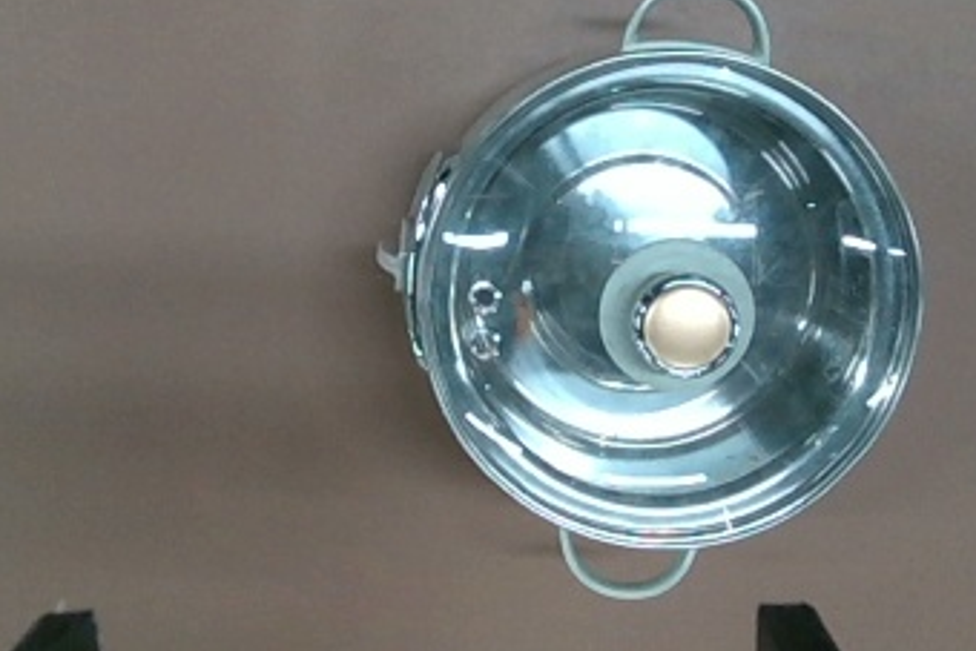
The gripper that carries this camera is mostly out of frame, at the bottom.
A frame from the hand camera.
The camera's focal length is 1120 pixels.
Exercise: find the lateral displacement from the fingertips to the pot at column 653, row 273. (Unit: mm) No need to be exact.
right: 82
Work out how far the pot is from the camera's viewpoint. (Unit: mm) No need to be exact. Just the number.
506
